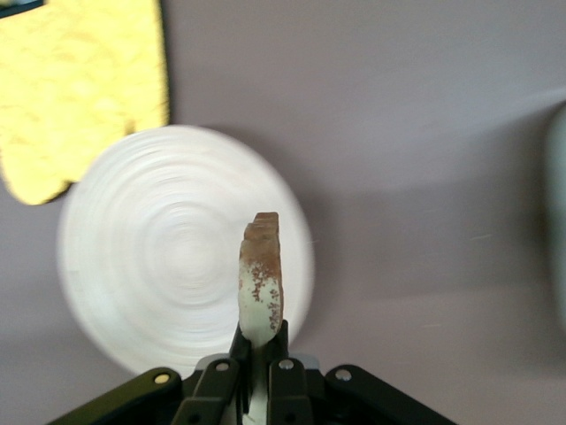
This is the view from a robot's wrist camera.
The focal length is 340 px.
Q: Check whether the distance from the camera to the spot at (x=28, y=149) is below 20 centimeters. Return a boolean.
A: false
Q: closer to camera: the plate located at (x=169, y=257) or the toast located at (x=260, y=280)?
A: the toast
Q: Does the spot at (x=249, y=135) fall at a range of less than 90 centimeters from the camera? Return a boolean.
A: true
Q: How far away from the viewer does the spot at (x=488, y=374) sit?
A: 36.8 centimeters
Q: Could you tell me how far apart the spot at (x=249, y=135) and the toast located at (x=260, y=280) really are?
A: 27.6 centimeters
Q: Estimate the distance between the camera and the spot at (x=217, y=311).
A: 40.1 centimeters
